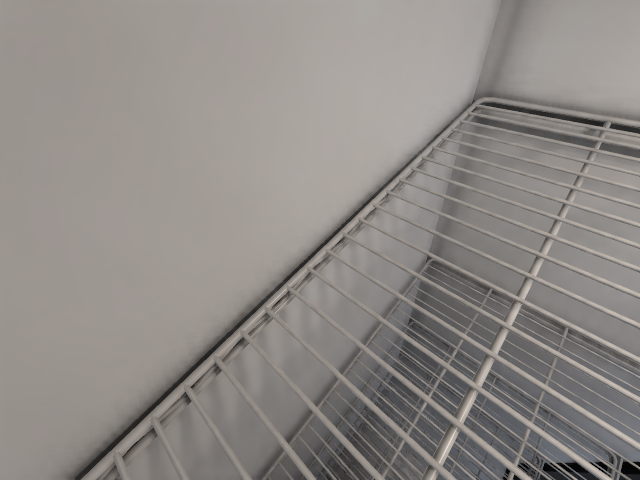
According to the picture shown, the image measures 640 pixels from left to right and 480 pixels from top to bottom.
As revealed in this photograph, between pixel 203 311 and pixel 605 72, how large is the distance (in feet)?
1.277

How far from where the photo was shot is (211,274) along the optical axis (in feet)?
0.455

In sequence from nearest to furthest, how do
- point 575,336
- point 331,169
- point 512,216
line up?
point 331,169 → point 512,216 → point 575,336

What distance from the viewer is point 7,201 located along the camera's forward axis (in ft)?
0.238

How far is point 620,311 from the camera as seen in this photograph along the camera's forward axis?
0.370 meters

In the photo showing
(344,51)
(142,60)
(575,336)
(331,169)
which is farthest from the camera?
(575,336)

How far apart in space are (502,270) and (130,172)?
539 millimetres

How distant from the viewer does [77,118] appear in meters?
0.075

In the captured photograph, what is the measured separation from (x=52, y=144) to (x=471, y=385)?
0.187m

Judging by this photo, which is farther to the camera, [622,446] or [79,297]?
[622,446]

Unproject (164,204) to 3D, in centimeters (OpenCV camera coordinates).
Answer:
(-6.1, -1.4, 10.4)

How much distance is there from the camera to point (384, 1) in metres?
0.142

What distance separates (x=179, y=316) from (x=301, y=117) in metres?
0.119

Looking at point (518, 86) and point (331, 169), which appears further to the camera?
point (518, 86)

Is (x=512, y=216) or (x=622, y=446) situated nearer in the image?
(x=512, y=216)

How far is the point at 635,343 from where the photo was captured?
385mm

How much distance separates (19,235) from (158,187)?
0.040 meters

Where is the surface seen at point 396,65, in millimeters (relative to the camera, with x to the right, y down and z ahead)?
(50, -115, 175)

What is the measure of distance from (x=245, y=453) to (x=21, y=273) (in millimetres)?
309

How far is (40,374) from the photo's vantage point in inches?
3.90

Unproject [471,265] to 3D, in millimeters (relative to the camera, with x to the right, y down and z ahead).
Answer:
(287, 48, 505)

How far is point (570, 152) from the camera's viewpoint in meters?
0.296

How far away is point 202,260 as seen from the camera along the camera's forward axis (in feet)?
0.428
